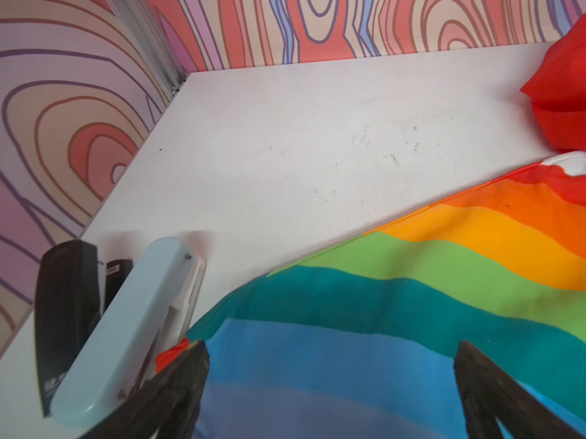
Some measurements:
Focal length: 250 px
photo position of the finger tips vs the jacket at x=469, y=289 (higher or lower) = lower
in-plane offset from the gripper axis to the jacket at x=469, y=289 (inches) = right 4, down 1
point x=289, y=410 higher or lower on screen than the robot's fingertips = lower
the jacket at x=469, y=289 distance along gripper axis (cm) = 6
